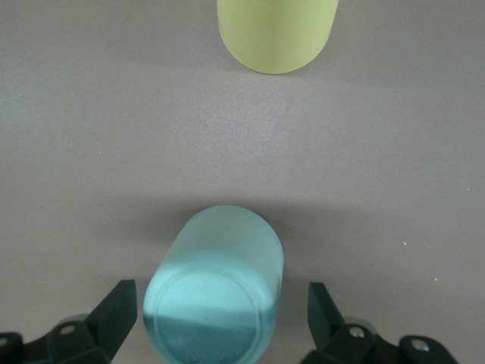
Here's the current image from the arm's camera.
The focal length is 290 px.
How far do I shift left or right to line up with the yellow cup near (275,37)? right: 0.027 meters
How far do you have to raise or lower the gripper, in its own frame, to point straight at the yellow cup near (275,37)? up: 0.138 meters
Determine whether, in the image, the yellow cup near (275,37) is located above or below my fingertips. above
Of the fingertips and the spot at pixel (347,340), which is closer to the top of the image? the fingertips
